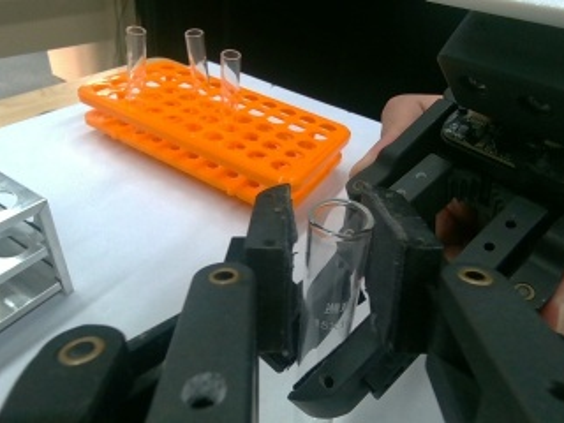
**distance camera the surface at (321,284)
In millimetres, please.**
Its depth is about 88 millimetres.

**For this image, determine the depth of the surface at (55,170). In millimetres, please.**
It's 341 millimetres away.

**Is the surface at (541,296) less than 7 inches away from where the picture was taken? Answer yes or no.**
yes

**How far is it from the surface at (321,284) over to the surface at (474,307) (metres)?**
Close to 0.035 metres.

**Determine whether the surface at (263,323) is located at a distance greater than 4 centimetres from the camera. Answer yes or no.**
yes

